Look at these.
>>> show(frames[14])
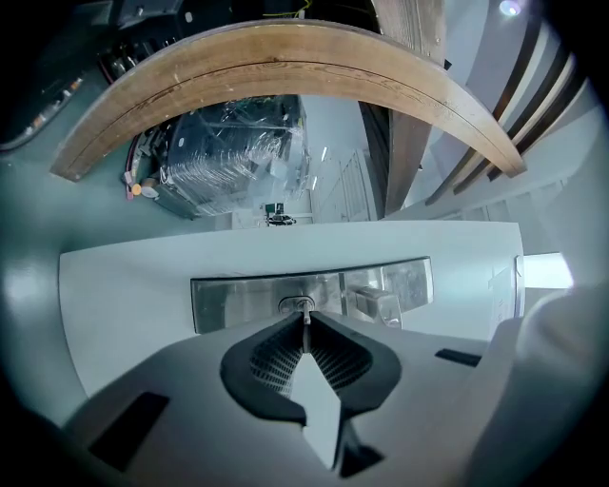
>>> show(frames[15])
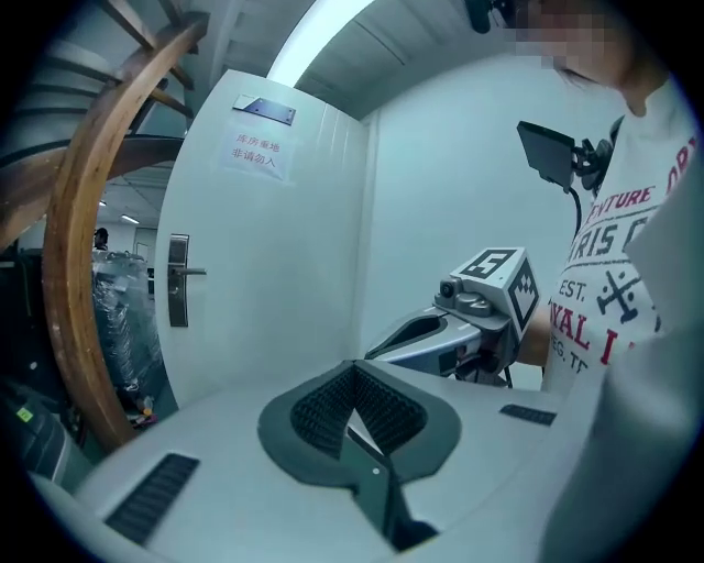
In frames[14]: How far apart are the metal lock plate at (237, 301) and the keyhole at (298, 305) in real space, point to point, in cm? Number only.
7.2

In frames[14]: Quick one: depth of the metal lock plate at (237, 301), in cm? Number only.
15.3

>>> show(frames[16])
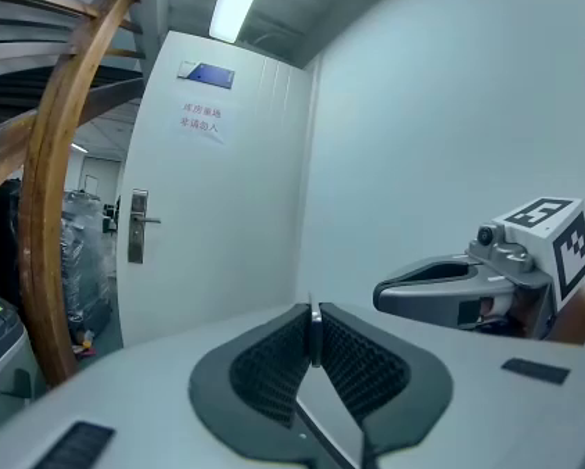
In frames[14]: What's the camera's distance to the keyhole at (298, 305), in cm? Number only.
15.6

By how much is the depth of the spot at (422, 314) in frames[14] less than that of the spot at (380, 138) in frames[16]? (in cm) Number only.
52.8

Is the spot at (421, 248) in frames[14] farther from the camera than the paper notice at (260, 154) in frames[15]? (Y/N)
N

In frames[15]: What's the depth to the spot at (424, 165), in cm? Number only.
63.7

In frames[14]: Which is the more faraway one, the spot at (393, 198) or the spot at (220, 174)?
spot at (393, 198)

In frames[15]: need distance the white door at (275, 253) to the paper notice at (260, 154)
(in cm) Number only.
44.3

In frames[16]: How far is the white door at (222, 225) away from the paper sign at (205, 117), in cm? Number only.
56.0

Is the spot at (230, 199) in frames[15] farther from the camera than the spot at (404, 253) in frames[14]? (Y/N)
Y

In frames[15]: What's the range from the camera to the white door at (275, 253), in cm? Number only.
65.3

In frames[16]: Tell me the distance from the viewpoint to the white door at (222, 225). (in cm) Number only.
104.1

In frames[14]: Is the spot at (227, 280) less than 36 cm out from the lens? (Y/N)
Y

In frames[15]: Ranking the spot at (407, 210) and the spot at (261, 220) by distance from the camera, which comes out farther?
spot at (407, 210)

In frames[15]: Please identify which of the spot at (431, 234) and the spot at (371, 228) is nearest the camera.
spot at (431, 234)

